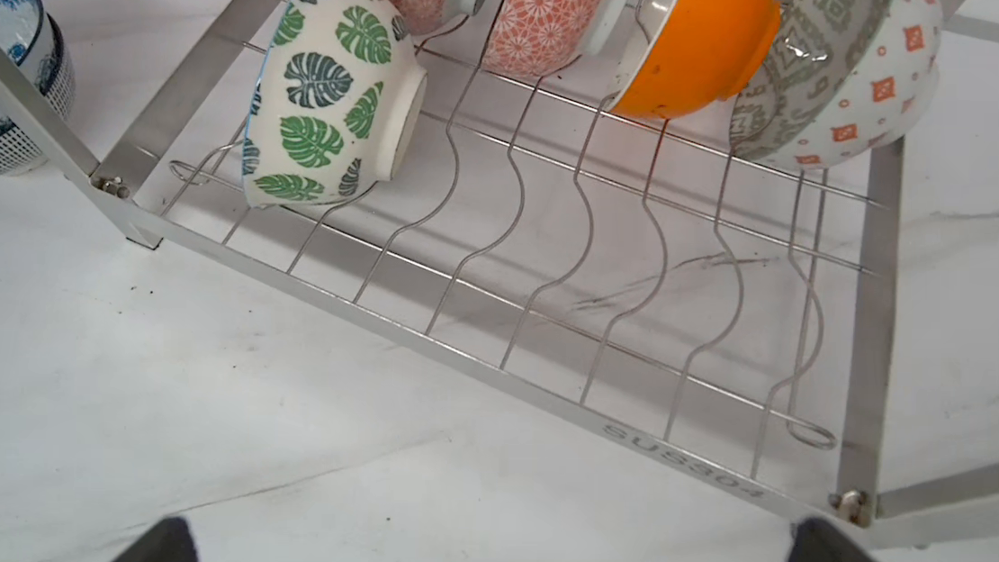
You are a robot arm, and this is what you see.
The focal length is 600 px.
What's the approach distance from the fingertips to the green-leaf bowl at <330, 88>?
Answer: 17.6 cm
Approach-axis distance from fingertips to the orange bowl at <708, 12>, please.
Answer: 21.8 cm
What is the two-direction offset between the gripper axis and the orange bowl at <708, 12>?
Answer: right: 9.6 cm / up: 4.3 cm
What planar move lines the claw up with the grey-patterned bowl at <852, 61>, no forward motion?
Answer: right: 15.4 cm / up: 2.7 cm
